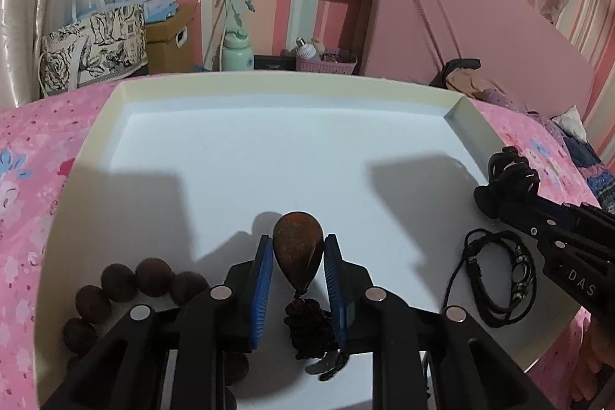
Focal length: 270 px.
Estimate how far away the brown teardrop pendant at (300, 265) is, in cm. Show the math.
True span ~ 3.8 cm
Edges: (295, 212), (303, 294)
Span in the image = sqrt((303 - 295)**2 + (294 - 212)**2) = 82 px
Depth = focal length * true span / span in the image = 270 * 3.8 / 82 = 12.5 cm
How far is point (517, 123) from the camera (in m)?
0.295
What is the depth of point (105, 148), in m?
0.149
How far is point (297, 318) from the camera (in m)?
0.104
